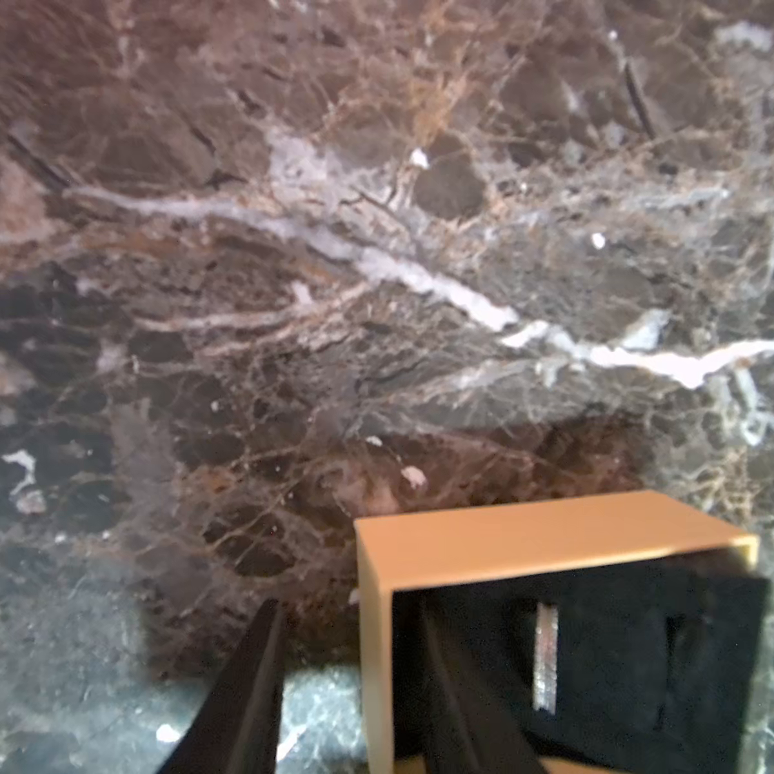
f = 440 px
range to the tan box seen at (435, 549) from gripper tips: 0.03 m
